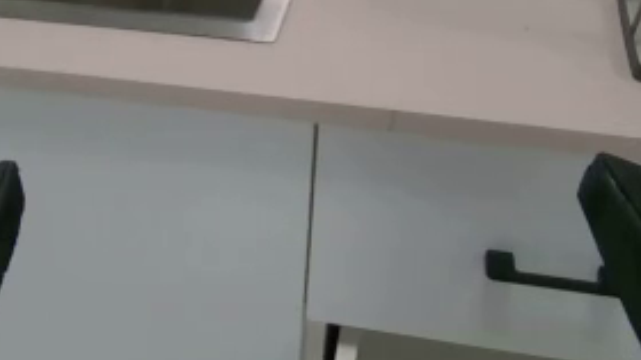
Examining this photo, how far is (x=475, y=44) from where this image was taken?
57.3 cm

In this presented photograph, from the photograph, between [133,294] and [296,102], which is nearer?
[296,102]

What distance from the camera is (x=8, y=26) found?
558 mm

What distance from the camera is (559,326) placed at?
24.41 inches

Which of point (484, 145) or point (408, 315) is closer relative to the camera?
point (484, 145)

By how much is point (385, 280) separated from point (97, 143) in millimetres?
250

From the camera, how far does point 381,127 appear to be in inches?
19.82

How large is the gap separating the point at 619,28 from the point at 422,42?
155mm

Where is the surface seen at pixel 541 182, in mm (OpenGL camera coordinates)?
(149, -3, -536)

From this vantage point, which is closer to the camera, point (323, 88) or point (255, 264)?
point (323, 88)

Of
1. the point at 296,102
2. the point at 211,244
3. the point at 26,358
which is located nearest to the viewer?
the point at 296,102

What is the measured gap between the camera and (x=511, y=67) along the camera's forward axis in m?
0.55

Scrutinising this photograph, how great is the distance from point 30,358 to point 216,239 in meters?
0.29

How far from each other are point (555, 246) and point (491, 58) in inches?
5.69

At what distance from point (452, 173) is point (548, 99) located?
7.8 cm

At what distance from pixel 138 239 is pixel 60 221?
2.66 inches

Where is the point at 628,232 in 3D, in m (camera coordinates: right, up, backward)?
(0.048, -0.009, -0.124)

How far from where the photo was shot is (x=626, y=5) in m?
0.61

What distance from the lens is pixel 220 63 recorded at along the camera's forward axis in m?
0.53

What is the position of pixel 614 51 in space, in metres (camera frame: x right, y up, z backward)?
(0.210, 0.092, -0.577)

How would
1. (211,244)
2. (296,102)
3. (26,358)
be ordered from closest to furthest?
1. (296,102)
2. (211,244)
3. (26,358)

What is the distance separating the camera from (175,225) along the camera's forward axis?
1.979 feet

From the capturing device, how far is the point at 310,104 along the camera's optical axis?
1.645ft
